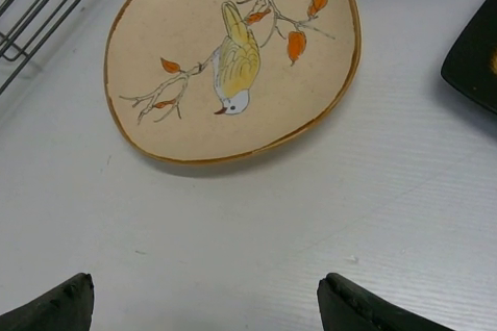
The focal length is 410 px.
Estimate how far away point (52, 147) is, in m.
0.35
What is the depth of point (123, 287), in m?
0.30
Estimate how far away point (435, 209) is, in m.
0.25
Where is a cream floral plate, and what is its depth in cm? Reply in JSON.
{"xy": [229, 59], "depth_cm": 31.3}
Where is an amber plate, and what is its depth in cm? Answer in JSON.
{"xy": [491, 65], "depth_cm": 24.5}
